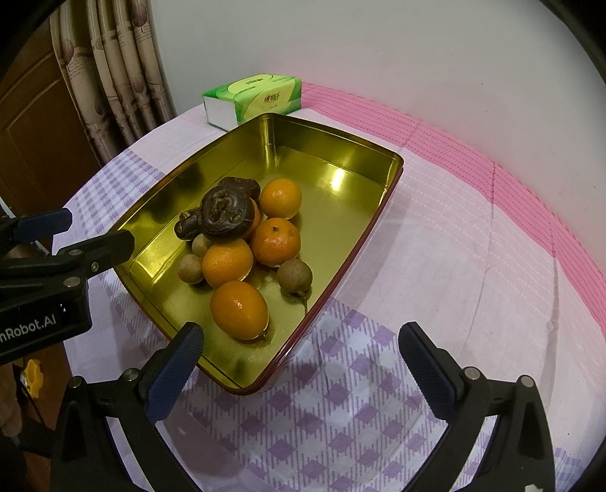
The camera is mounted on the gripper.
Give me the difference in range between pixel column 492, row 218 and pixel column 261, row 364, the first being farther. Answer: 7.7 centimeters.
Need the farther of pixel column 464, row 325 and pixel column 469, row 233 from the camera. Answer: Pixel column 469, row 233.
I need the actual distance from pixel column 492, row 218 to pixel column 469, row 233, not the on-screen one. Answer: 6.8 centimeters.
